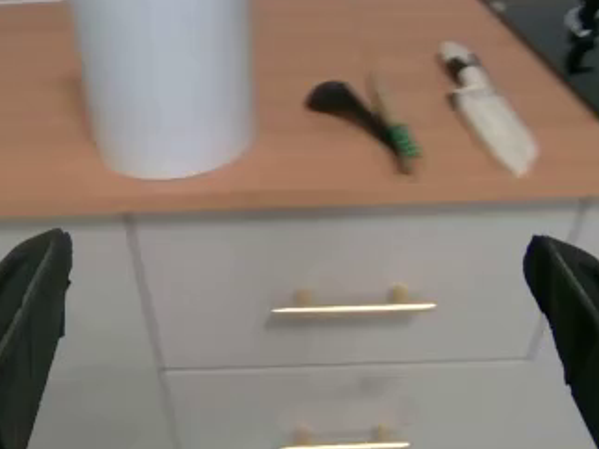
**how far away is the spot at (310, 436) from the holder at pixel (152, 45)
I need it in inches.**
18.0in

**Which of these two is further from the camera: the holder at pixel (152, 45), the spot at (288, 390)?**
the spot at (288, 390)

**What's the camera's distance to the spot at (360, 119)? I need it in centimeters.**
53.1cm

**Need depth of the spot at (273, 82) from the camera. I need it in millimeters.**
609mm

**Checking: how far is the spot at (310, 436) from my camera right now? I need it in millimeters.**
667mm

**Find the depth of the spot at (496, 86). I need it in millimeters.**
610mm

